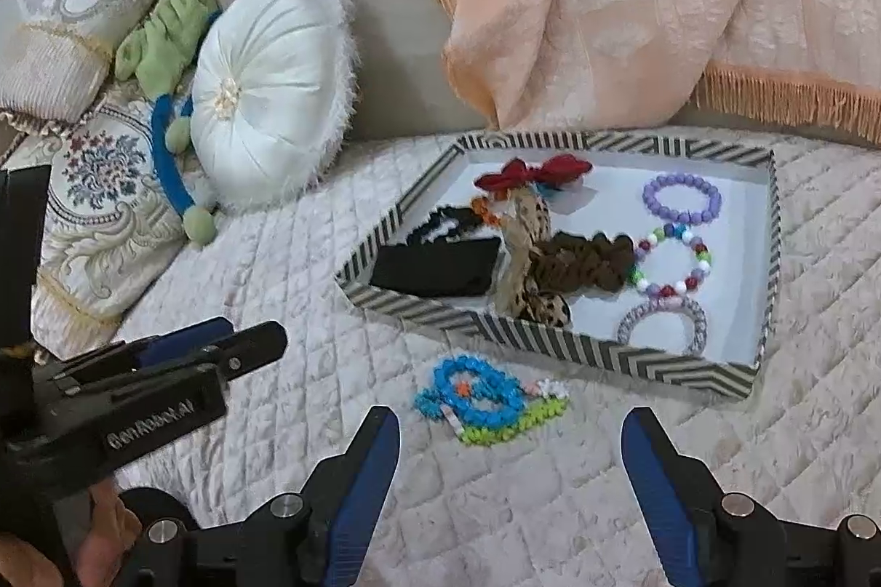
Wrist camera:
How far off is the brown scrunchie at column 566, row 263 from whoever took this picture? 12.8 in
what depth is the round white cushion at column 275, row 66 at 19.8 in
Which is nearest the camera out of the striped tray and the red bow at column 562, row 168? the striped tray
